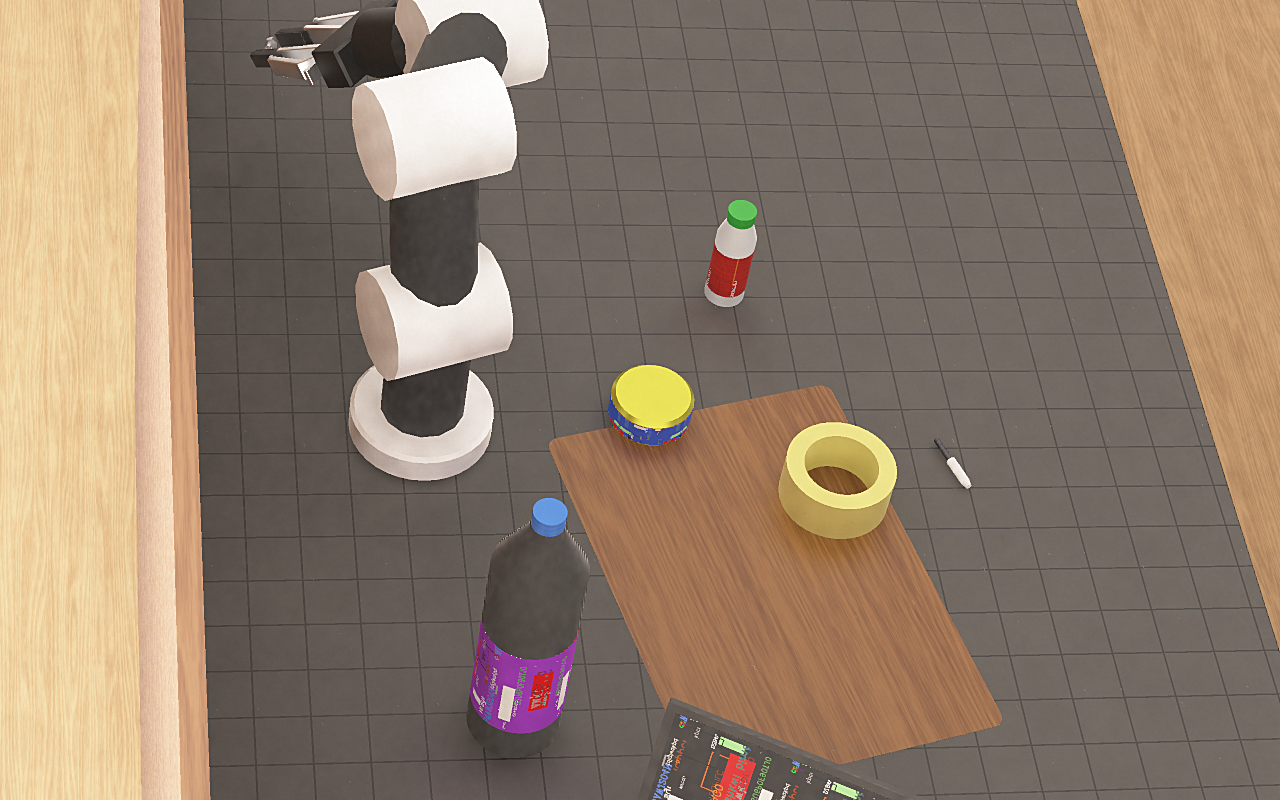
**Question:** From this vantage point, how far off is the plug at x=953, y=465?
**Answer:** 3.09 m

**Question:** Is the separation between the can at x=651, y=405 and the camera under 2 m? Yes or no?
**Answer:** No

**Question:** Which sits in front relative to the camera, the surface at x=457, y=472 or the surface at x=91, y=225?
**Answer:** The surface at x=457, y=472

**Question:** please estimate depth for the bottle at x=732, y=255
**Answer:** 3.14 m

**Question:** Compare the depth of the surface at x=334, y=75 and the surface at x=548, y=500. Which is farther?
**Answer:** The surface at x=334, y=75

**Question:** Is the surface at x=728, y=229 more remote from the camera than the surface at x=529, y=682? Yes or no?
**Answer:** Yes

**Question:** How much distance separates the camera from the surface at x=423, y=258?
**Answer:** 2.82 m

